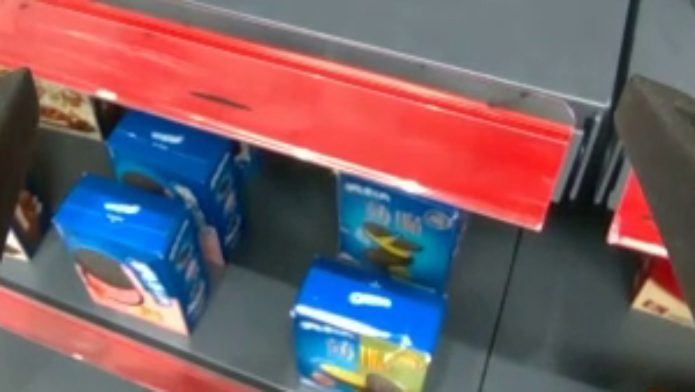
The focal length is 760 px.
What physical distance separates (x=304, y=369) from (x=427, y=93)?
35.6 cm

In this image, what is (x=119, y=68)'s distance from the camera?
0.30 m

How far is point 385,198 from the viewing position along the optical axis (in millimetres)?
562

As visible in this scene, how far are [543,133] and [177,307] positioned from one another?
0.38 m

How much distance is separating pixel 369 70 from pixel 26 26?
0.15m

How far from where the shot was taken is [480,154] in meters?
0.27

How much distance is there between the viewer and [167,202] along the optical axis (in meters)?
0.54

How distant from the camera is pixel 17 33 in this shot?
30.8 centimetres

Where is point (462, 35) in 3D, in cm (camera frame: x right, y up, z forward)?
(4.1, 5.7, 27.1)

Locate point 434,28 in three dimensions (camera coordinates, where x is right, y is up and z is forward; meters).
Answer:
(0.031, 0.061, 0.274)

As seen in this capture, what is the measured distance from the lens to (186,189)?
0.56 meters

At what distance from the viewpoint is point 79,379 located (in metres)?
0.71

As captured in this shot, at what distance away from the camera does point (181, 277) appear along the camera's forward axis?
555mm

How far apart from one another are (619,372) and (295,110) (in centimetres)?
42.7

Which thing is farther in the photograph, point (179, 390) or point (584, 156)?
point (179, 390)

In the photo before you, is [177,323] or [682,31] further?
[177,323]

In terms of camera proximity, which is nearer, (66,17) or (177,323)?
(66,17)

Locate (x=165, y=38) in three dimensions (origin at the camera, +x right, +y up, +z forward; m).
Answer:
(-0.070, 0.061, 0.284)

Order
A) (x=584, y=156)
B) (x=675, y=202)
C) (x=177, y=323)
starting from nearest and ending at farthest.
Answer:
(x=675, y=202)
(x=584, y=156)
(x=177, y=323)

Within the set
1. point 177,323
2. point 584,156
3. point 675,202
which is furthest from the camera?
point 177,323

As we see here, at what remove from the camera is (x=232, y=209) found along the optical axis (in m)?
0.61

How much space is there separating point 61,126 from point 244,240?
0.22 metres

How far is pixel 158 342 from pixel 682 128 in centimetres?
55.0
